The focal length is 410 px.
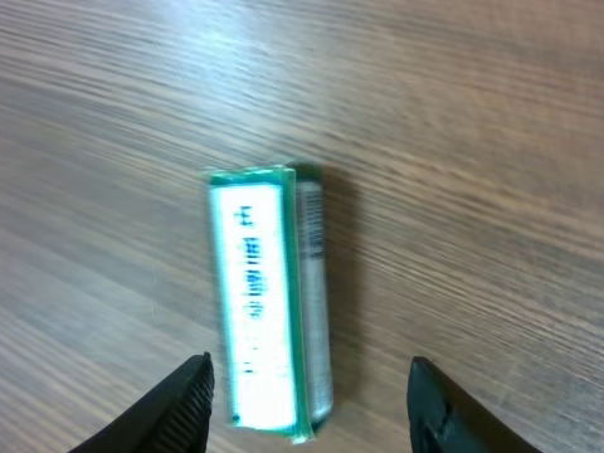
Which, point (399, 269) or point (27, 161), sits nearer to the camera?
point (399, 269)

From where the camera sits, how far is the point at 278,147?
16.0 centimetres

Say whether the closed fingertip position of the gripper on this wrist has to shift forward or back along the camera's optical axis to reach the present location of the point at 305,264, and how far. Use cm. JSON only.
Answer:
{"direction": "forward", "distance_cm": 4.1}

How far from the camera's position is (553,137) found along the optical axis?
0.419ft

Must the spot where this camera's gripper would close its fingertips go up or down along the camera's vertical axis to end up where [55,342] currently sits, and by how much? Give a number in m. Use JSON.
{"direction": "down", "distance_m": 0.027}

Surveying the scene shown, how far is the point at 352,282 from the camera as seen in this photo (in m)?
0.156

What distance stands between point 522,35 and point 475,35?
0.56 inches

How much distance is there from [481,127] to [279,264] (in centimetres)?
8.1

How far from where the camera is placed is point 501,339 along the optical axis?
0.139 meters

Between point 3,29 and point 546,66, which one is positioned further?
point 3,29

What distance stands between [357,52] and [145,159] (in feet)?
0.336

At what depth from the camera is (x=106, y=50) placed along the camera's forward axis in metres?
0.183

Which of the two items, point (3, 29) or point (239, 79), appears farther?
point (3, 29)

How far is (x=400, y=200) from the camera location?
0.479 ft

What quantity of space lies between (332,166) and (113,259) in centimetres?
11.6

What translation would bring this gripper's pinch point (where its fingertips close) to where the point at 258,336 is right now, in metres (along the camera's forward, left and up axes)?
(0.040, 0.016, -0.002)

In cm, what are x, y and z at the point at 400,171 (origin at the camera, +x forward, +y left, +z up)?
(14.5, -3.5, 2.0)

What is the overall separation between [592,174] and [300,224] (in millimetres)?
93

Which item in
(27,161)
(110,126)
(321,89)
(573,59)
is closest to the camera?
(573,59)

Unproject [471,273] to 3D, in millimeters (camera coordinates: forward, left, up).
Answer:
(141, -59, -16)

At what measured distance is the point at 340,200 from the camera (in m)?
0.154

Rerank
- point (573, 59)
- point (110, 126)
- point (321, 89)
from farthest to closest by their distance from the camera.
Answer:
1. point (110, 126)
2. point (321, 89)
3. point (573, 59)

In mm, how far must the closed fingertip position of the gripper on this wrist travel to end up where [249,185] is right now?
61

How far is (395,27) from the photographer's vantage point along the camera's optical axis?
140mm

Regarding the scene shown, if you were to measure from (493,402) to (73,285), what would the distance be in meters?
0.197

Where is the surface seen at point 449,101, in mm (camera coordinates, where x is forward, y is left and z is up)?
(137, -50, 42)

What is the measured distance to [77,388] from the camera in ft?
0.703
